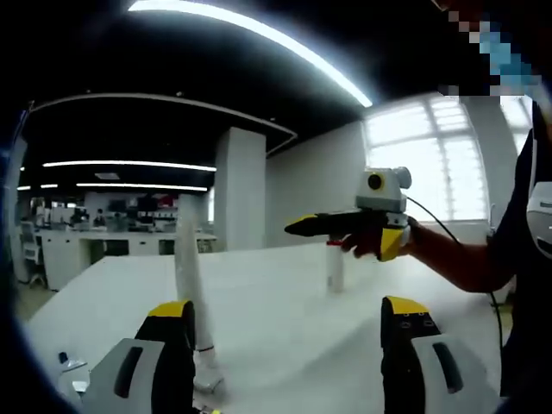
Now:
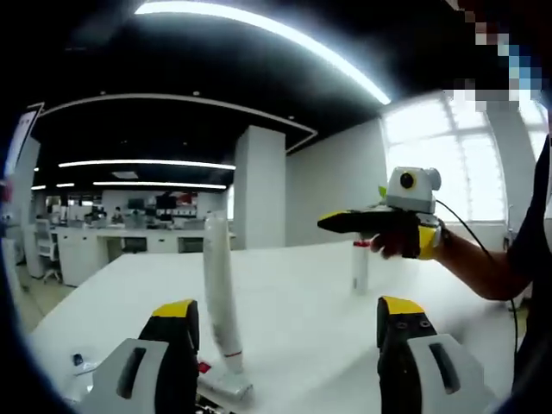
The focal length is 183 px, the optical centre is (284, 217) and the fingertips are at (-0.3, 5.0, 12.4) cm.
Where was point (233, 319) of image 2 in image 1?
[206, 316]
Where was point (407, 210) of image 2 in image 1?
[377, 209]
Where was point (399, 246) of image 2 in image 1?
[371, 244]
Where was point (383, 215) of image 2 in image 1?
[352, 216]
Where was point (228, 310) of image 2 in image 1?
[201, 308]
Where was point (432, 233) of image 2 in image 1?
[399, 234]
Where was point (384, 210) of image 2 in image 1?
[353, 211]
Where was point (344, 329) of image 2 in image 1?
[318, 326]
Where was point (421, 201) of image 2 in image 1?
[390, 200]
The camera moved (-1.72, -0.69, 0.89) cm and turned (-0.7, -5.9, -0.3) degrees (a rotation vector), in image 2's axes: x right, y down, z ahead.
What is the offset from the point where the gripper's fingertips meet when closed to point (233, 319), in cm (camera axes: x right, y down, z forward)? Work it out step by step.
Match in image 1: (206, 316)
Lens distortion: too large to triangulate
Depth by eye ~ 16.0 cm
Right of the camera ~ -5.2 cm
Down from the camera ~ 10.3 cm
From the fingertips = (right, down, depth) - fingertips = (-5.2, 10.3, 16.0) - (-0.3, 5.0, 12.4) = (-4.9, 5.3, 3.6) cm
Between the fingers? no
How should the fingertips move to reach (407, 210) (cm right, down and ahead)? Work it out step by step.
Match in image 1: (377, 209)
Lens distortion: too large to triangulate
Depth by eye ~ 22.5 cm
Right of the camera ~ 18.0 cm
Down from the camera ~ -1.1 cm
From the fingertips = (right, down, depth) - fingertips = (18.0, -1.1, 22.5) - (-0.3, 5.0, 12.4) = (18.3, -6.1, 10.1) cm
Between the fingers? no
